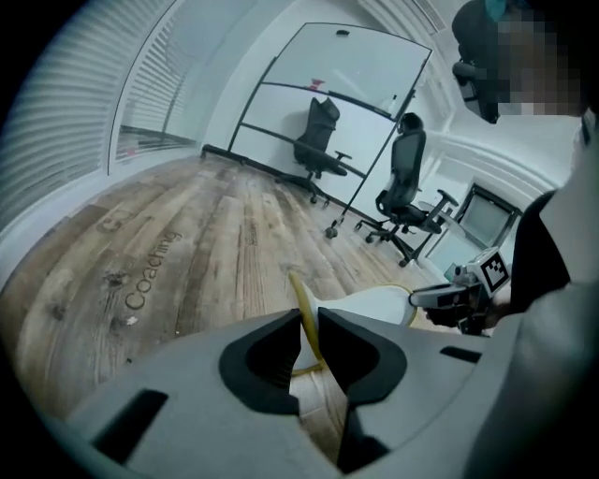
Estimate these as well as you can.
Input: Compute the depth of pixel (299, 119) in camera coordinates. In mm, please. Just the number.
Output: 1117
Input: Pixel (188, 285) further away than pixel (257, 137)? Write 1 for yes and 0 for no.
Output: 0
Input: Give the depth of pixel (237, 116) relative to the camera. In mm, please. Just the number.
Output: 1125
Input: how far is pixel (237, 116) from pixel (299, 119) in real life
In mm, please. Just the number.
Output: 664
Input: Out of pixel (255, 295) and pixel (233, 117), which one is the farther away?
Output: pixel (233, 117)
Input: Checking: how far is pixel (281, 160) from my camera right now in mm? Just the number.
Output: 1507
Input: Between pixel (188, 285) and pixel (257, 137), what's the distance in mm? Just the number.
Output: 1640
